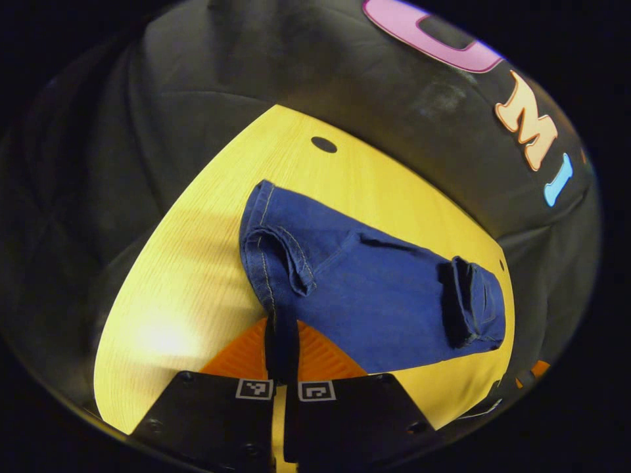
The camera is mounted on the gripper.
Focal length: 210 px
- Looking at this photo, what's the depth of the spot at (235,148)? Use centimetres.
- 24.3 centimetres.
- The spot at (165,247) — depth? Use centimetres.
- 13.9 centimetres.
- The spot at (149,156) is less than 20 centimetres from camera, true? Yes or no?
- No.
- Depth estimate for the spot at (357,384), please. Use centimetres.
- 6.3 centimetres.
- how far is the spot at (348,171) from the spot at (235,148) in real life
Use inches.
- 7.4 inches.
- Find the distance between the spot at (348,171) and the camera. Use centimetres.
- 33.9 centimetres.
